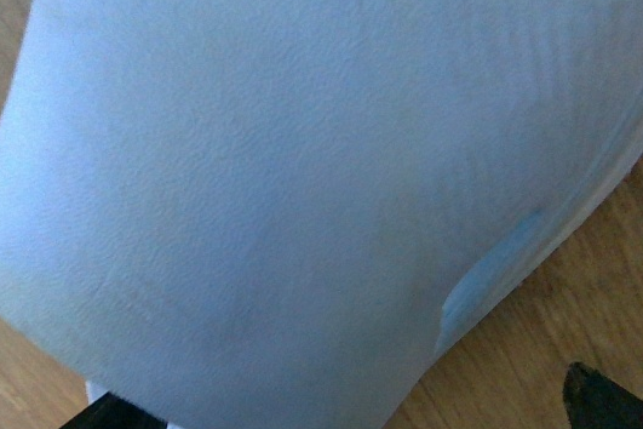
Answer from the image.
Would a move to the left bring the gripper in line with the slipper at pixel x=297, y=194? Yes
